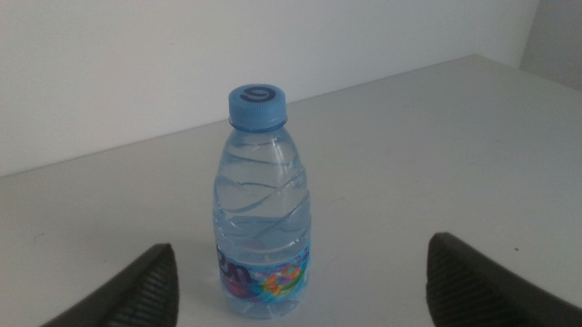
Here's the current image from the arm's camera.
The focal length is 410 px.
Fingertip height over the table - 15.8 cm.
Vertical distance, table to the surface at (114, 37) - 12.1 cm.
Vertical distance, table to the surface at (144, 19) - 13.5 cm.
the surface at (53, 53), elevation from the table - 11.4 cm.
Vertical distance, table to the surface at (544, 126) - 0.0 cm.
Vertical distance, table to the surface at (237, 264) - 4.6 cm.
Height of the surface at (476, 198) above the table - 0.0 cm.
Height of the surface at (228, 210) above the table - 8.7 cm.
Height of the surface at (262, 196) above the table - 10.1 cm.
